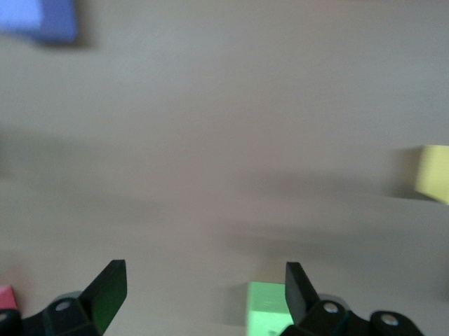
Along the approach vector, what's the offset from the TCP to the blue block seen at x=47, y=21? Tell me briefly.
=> 14.9 cm.
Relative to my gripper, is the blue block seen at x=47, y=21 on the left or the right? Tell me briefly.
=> The answer is left.
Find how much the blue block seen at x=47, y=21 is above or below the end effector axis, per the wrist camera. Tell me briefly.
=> Nudge it 20.2 cm up.
